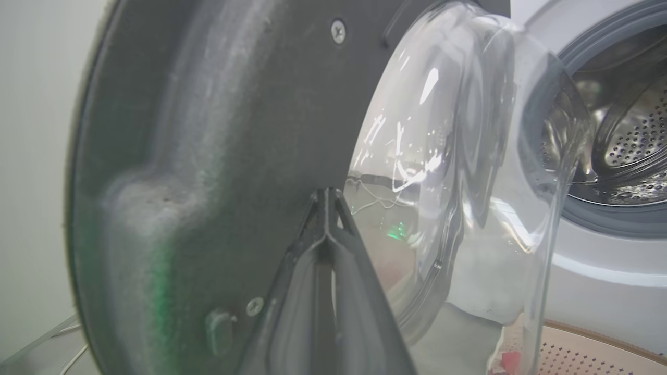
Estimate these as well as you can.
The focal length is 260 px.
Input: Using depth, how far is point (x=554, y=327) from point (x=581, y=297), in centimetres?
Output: 7.7
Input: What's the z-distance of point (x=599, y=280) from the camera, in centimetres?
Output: 41.5
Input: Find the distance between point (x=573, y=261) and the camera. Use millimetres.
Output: 436
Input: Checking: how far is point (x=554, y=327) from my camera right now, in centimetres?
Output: 43.7
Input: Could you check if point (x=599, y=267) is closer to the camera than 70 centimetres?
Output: Yes.
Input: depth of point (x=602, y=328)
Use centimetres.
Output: 44.5
